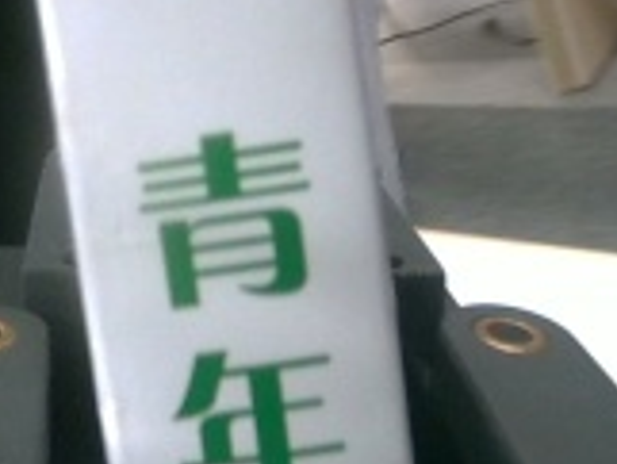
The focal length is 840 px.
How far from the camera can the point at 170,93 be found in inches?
2.57

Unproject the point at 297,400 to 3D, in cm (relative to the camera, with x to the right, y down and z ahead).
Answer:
(-0.1, 1.4, 7.1)

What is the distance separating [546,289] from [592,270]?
0.091 ft

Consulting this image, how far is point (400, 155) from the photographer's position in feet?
6.29

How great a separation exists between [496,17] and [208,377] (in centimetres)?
232.6

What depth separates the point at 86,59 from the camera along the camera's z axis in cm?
6.3

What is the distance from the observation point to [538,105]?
1.88 metres

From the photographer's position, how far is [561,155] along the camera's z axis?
5.659ft

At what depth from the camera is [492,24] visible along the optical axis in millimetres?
2246

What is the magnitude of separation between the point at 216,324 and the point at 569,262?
0.51 metres

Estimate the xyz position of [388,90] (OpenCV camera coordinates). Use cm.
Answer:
(19.3, -35.9, 216.5)

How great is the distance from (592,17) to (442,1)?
685mm

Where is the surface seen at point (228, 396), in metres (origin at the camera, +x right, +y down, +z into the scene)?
(-0.007, 0.013, 0.069)

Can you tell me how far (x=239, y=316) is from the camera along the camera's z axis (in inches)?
2.71

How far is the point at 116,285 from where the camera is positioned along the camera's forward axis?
66mm

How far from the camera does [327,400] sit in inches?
2.81
